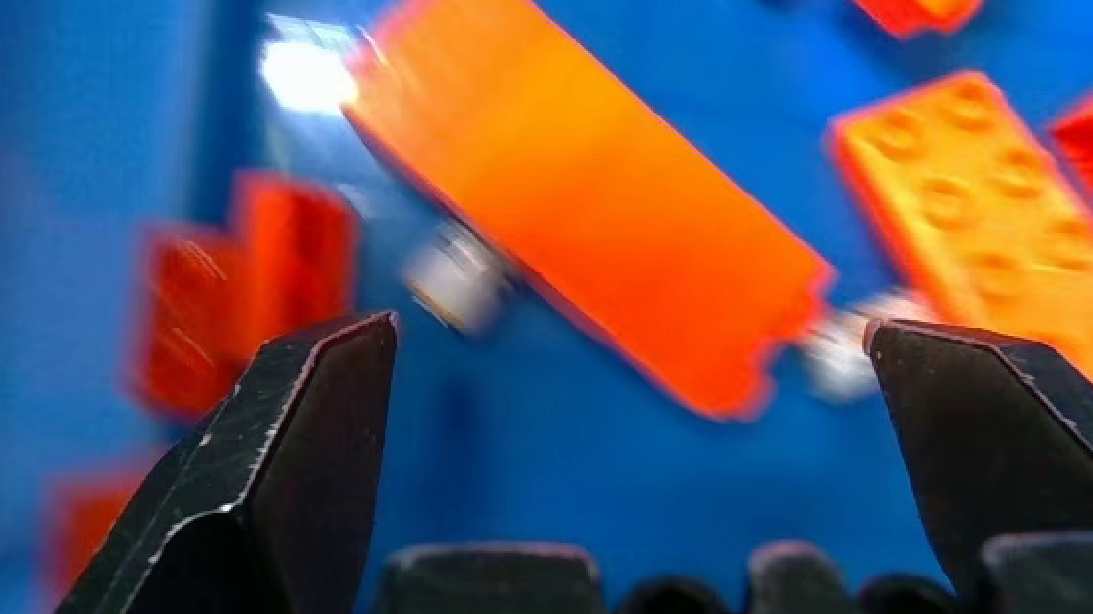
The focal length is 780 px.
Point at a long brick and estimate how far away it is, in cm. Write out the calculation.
Location: (590, 230)
Edge pixels: (522, 270), (659, 115)
Apparent span = √((659 - 522)² + (270 - 115)²) = 207 px
Physical span ≈ 3.2 cm
Distance = focal length × physical span / apparent span = 780 × 3.2 / 207 = 12.1 cm
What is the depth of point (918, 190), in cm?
12.7
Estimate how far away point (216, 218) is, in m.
0.121
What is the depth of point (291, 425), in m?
0.068
